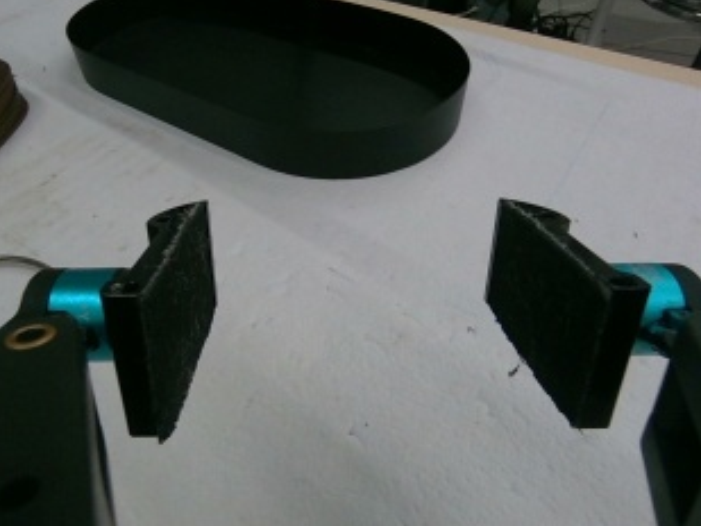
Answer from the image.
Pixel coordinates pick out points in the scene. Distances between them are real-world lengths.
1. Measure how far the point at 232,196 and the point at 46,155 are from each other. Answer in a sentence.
The real-world distance between the point at 232,196 and the point at 46,155 is approximately 12.3 cm.
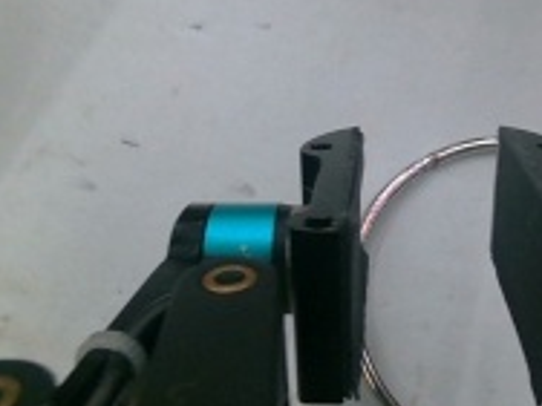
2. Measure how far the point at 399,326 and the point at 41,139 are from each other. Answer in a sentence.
The real-world distance between the point at 399,326 and the point at 41,139 is approximately 10.1 cm.
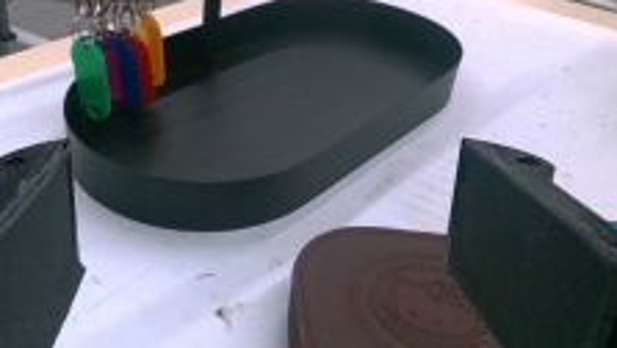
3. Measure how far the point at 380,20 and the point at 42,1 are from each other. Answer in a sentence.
The real-world distance between the point at 380,20 and the point at 42,1 is approximately 205.4 cm.
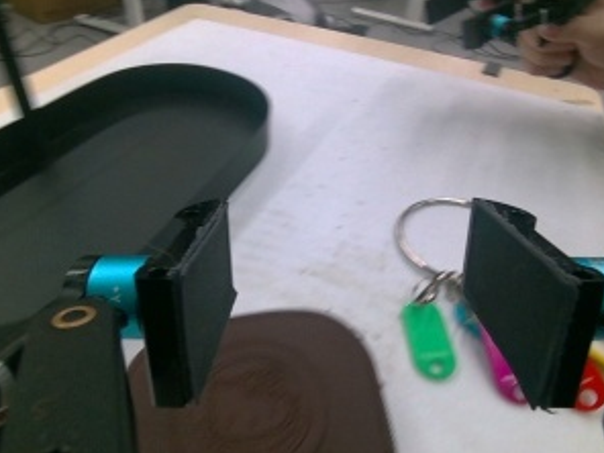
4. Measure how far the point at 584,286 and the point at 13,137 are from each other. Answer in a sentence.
The real-world distance between the point at 584,286 and the point at 13,137 is approximately 34.9 cm.
